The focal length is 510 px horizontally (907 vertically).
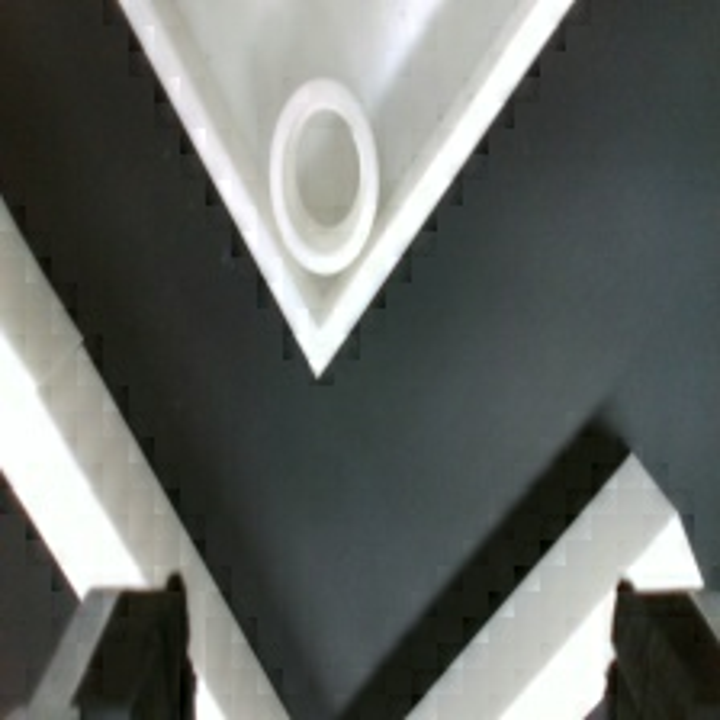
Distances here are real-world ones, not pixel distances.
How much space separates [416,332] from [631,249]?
81 millimetres

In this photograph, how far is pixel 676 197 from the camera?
185mm

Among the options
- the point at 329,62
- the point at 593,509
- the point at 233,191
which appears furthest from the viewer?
the point at 593,509

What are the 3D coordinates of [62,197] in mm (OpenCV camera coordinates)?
(-105, -31, 177)

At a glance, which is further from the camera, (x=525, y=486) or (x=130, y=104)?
(x=525, y=486)

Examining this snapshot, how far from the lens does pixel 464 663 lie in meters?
0.204

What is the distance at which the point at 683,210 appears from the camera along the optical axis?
18.6 cm

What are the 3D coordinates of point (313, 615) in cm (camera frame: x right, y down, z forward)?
(-2.1, 6.0, 20.6)

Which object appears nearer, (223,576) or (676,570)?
(676,570)

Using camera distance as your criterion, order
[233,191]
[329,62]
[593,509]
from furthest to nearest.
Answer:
1. [593,509]
2. [329,62]
3. [233,191]

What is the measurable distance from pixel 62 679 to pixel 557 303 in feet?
0.553

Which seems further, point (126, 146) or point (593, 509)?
point (593, 509)

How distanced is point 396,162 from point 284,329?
53 millimetres

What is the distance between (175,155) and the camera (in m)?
0.176

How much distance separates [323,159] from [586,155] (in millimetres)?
93

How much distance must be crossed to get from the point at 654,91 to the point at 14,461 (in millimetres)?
225

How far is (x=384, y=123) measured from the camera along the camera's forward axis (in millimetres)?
175

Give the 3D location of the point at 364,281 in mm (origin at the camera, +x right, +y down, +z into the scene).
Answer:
(0, -12, 154)

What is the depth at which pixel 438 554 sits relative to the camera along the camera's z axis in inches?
8.02

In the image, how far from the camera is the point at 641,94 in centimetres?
17.8

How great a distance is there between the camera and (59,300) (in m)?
0.182

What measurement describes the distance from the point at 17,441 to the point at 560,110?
190 mm

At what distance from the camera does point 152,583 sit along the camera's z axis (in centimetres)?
17.2
